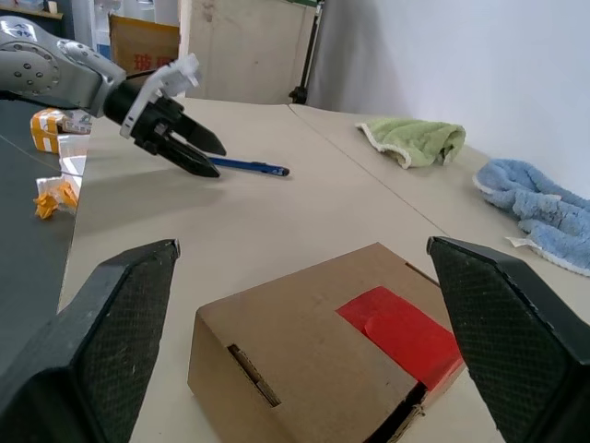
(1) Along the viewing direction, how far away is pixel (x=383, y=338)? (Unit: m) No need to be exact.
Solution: 0.20 m
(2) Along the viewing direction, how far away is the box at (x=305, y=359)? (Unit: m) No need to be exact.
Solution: 0.18 m
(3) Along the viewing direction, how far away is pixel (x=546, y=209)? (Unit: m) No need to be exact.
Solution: 0.49 m
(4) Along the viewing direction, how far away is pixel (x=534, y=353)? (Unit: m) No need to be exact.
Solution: 0.06 m
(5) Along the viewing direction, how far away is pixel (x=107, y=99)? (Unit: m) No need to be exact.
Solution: 0.39 m
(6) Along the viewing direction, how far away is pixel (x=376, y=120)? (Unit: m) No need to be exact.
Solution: 0.75 m
